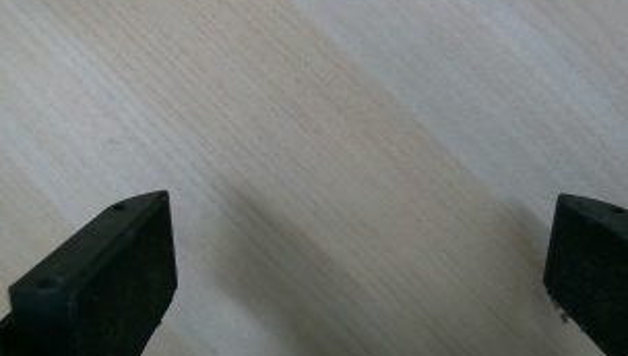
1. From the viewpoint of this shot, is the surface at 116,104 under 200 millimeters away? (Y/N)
Y
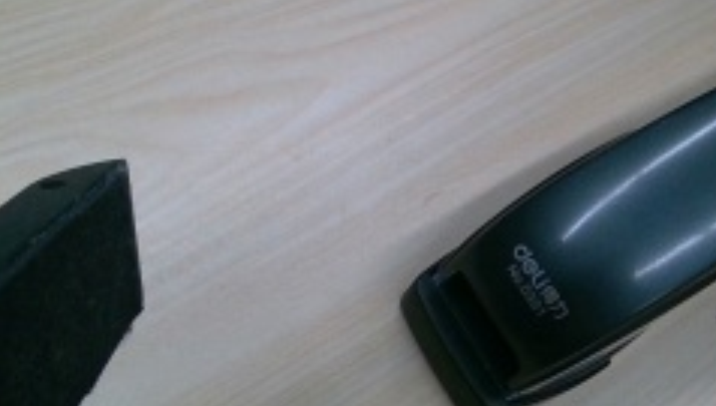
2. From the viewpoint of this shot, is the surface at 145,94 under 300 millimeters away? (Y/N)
Y
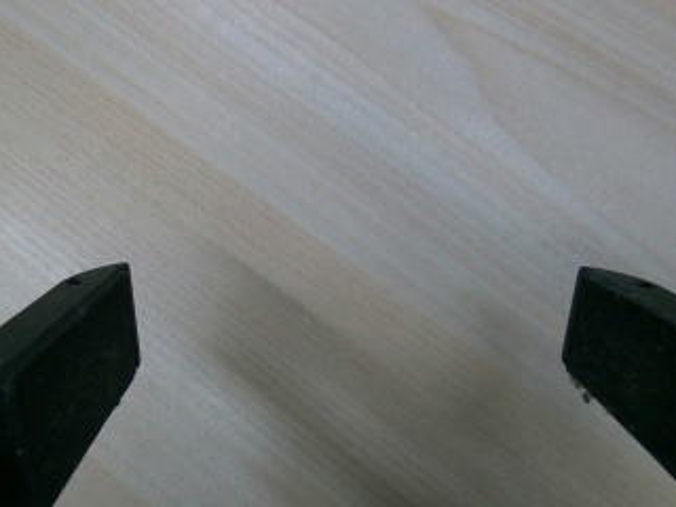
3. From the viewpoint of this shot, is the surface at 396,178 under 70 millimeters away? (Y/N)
N
